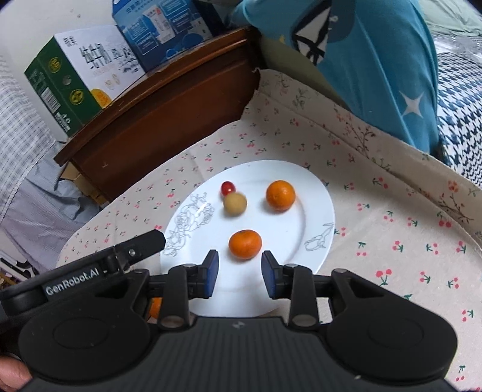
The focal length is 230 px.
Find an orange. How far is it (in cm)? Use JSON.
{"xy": [280, 194], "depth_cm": 22.5}
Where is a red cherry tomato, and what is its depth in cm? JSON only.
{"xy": [227, 187], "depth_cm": 27.9}
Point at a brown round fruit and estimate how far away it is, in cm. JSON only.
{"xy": [235, 203], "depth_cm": 25.3}
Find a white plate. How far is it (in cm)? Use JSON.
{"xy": [301, 241], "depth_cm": 20.6}
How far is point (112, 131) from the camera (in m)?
0.382
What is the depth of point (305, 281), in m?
0.083
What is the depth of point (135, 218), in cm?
36.0
